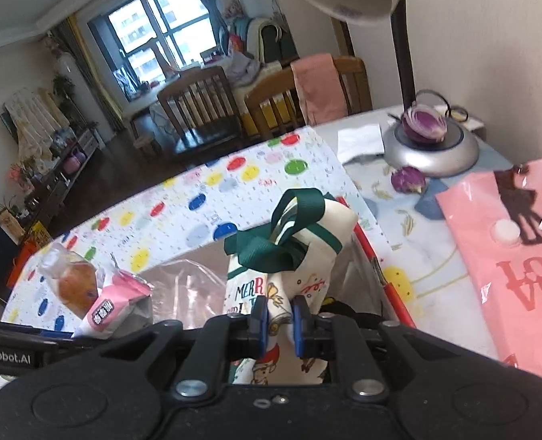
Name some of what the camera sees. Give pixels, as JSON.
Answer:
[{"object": "big window", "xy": [155, 27]}]

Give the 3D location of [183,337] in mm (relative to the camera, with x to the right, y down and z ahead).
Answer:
(-27, 36, 85)

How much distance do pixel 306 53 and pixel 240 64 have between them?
18.15 inches

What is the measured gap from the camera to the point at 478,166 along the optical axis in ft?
1.282

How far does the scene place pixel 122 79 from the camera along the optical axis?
411.7 centimetres

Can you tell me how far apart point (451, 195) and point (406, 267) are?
0.126 metres

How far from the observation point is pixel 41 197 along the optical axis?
2576 mm

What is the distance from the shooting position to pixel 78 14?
10.248ft

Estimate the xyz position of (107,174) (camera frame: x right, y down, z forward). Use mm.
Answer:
(-1988, -568, 3231)

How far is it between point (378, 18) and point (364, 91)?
2.719ft

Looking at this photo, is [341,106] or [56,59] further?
[56,59]

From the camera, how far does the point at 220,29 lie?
3.759m

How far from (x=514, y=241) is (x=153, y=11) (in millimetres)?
5130

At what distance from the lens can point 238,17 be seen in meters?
3.578

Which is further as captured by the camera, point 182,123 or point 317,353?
point 182,123

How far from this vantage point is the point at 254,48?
1.900 metres

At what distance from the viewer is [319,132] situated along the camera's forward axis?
60.5 centimetres

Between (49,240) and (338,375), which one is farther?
(49,240)
